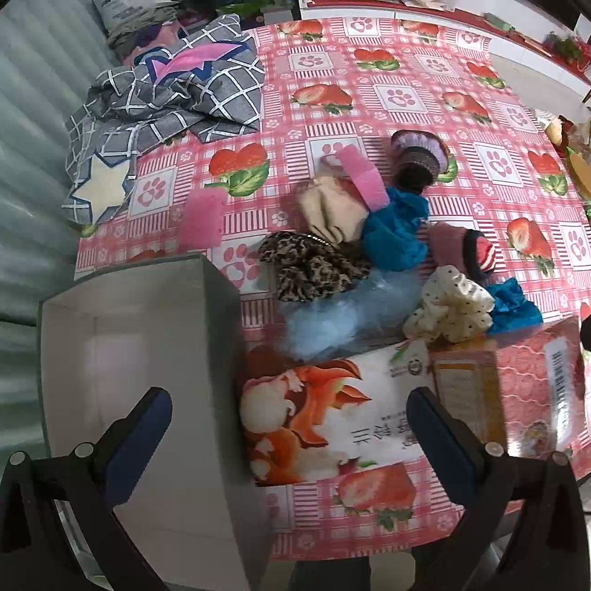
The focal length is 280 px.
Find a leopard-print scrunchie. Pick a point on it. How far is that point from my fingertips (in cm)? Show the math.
Where the fingertips would meet: at (287, 382), depth ≈ 13.1 cm
Leopard-print scrunchie: at (311, 269), depth ≈ 20.9 cm
Forward = object depth − fingertip depth = 20.9 − 13.1 = 7.8 cm
Right of the fingertips ≈ 1.8 cm
Down from the fingertips ≈ -6.5 cm
Total distance = √(forward² + right² + down²) = √(7.8² + 1.8² + (-6.5)²) = 10.3 cm
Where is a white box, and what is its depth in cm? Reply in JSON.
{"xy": [159, 323], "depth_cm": 28.1}
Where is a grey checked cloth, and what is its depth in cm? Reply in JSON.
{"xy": [129, 113], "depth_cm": 27.7}
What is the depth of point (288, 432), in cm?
18.9
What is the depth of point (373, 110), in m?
0.306
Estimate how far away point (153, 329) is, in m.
0.281
